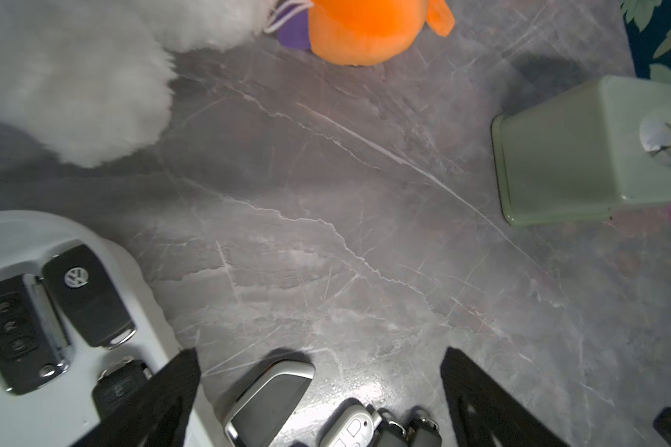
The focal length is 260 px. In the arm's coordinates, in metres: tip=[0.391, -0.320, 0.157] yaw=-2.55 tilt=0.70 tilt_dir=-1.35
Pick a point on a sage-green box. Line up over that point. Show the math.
Sage-green box: at (597, 152)
Where the gripper would land: (278, 305)
Error right in the image ≈ 0.270 m
Error up in the image ≈ 0.124 m
Image right, in the arm's axes = (cos(yaw), sin(yaw)) = (cos(-2.55), sin(-2.55)) = (-0.830, -0.558)
Image up, in the arm's axes = (-sin(yaw), cos(yaw)) = (0.558, -0.830)
Move = error right × image right + error up × image up = 0.270 × (-0.830, -0.558) + 0.124 × (0.558, -0.830) = (-0.155, -0.254) m
Goal = tip + move = (0.391, -0.320) + (-0.155, -0.254) = (0.236, -0.574) m
Length of the move = √((-0.155)² + (-0.254)²) = 0.298 m
Lined up before moving (within 0.02 m)? 0.298 ≥ 0.02, so no
